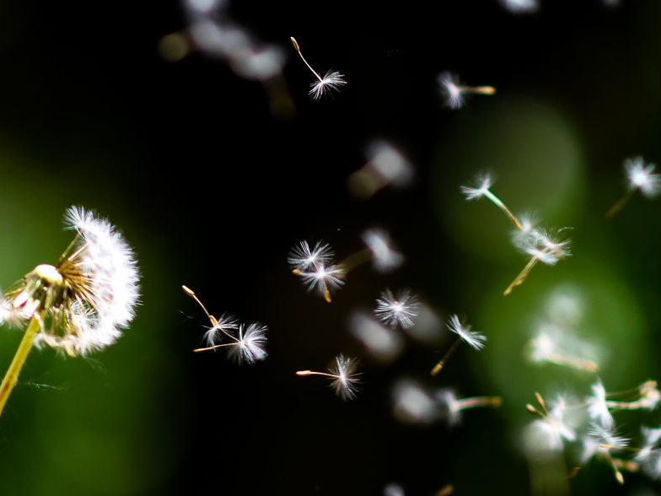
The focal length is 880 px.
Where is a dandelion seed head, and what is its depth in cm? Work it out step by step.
Position in the image: (77, 289)
Endpoints: (17, 327), (129, 245)
Size in the image = √((129 − 17)² + (327 − 245)²) = 139 px
Actual size ≈ 2.3 cm
Distance from the camera = focal length × actual size ÷ size in the image = 880 × 2.3 ÷ 139 = 14.6 cm
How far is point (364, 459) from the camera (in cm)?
18.2
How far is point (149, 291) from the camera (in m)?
0.176
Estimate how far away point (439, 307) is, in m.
0.180
